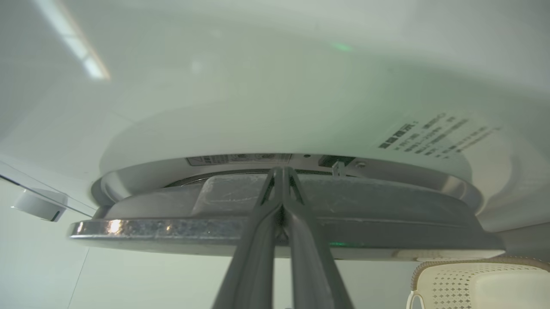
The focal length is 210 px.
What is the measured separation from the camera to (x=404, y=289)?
55.2 centimetres
